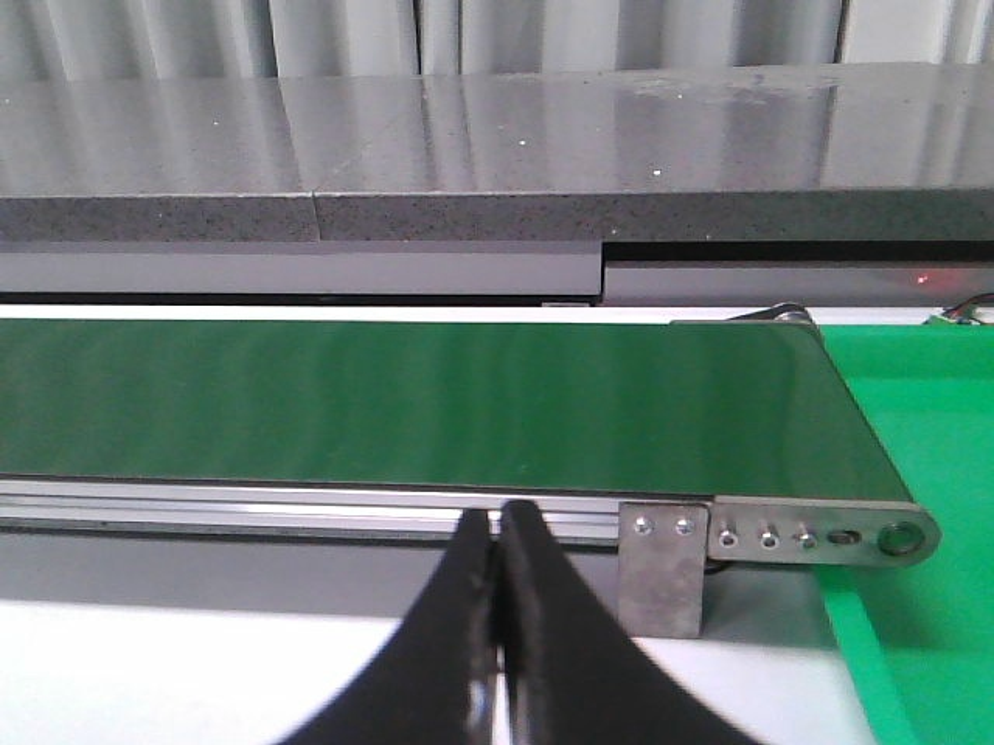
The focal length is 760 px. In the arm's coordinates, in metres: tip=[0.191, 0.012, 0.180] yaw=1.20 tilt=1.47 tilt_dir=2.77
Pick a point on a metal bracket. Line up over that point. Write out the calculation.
Metal bracket: pixel (660, 536)
Going straight down, the gripper lands: below the picture
Error right in the picture ≈ 0.059 m
Error up in the picture ≈ 0.146 m
Picture right, in the arm's axes = (cos(yaw), sin(yaw)) = (cos(1.20), sin(1.20)) = (0.362, 0.932)
Picture up, in the arm's axes = (-sin(yaw), cos(yaw)) = (-0.932, 0.362)
Move = error right × picture right + error up × picture up = 0.059 × (0.362, 0.932) + 0.146 × (-0.932, 0.362) = (-0.115, 0.108) m
Target = tip + move = (0.191, 0.012) + (-0.115, 0.108) = (0.076, 0.120) m
Distance to move = √((-0.115)² + 0.108²) = 0.158 m
Already lined up (within 0.02 m)? 0.158 ≥ 0.02, so no
